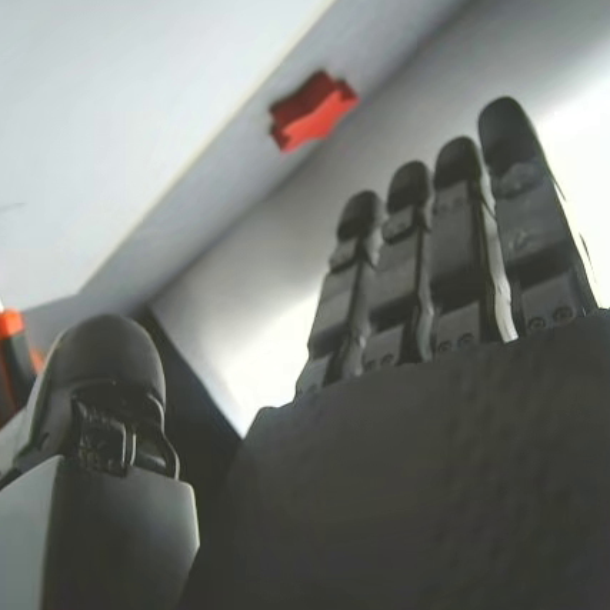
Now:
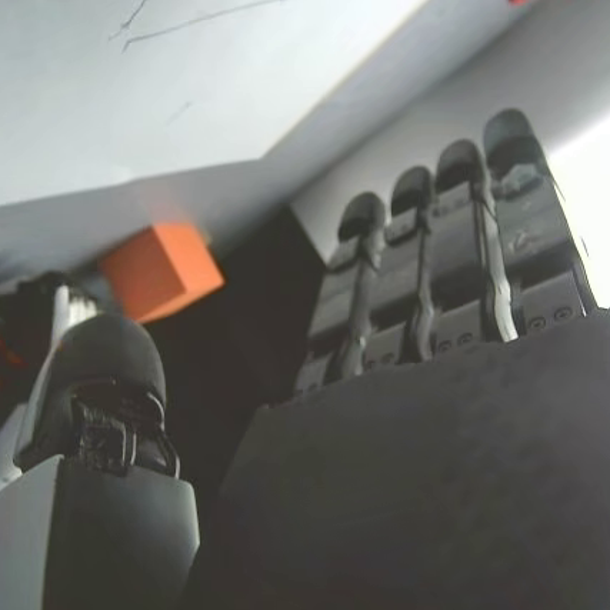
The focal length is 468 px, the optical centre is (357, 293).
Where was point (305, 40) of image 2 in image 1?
[68, 217]
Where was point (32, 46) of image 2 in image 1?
out of view
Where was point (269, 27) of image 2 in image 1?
[18, 221]
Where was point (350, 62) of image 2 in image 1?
[138, 214]
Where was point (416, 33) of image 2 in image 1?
[203, 181]
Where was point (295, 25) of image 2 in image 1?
[48, 212]
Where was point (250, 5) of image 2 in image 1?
out of view
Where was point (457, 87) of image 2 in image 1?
[279, 203]
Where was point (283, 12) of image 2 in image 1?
[26, 210]
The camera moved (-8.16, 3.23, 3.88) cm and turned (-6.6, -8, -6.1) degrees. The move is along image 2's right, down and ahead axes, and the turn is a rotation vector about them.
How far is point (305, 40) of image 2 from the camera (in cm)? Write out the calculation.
In image 1: (68, 217)
Lens distortion: small
Without the rotation = (68, 217) rotated by (6.6, 8, 6.1) degrees = (157, 142)
Disparity in x = 157 - 305 = -148 px
Pixels from centre = 157 - 357 = -200 px
Depth = (focal length × move right - pixels from centre × move ahead) / disparity = (468 × (-8.16) - (-200) × 3.88) / (-148) = (-3818.88 - (-776)) / (-148) = -3042.88 / (-148) = 20.6 cm
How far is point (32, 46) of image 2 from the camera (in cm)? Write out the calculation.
In image 1: out of view, so can't triangulate
Estimated depth ≈ 13.2 cm
